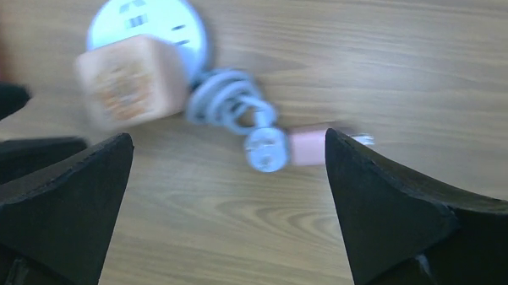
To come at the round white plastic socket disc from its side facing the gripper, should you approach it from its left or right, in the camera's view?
right
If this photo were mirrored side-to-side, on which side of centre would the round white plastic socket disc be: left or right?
right
